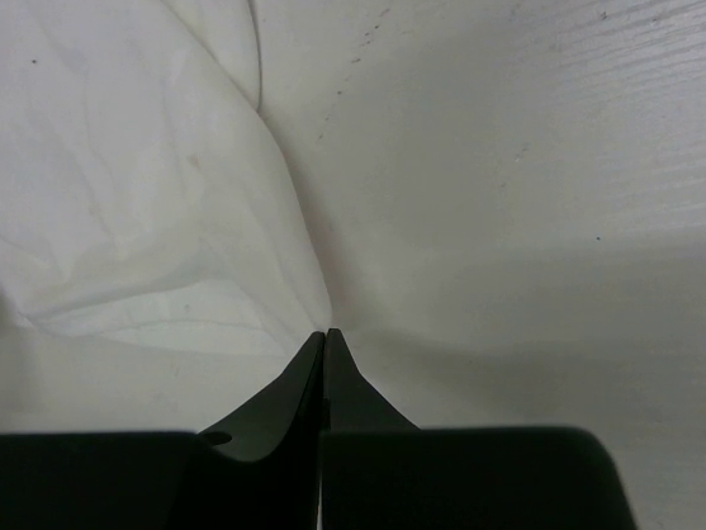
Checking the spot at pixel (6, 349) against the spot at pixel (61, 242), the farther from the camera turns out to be the spot at pixel (6, 349).
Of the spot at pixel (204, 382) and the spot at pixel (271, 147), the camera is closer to the spot at pixel (271, 147).
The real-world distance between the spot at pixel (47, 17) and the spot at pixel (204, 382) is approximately 20 centimetres.
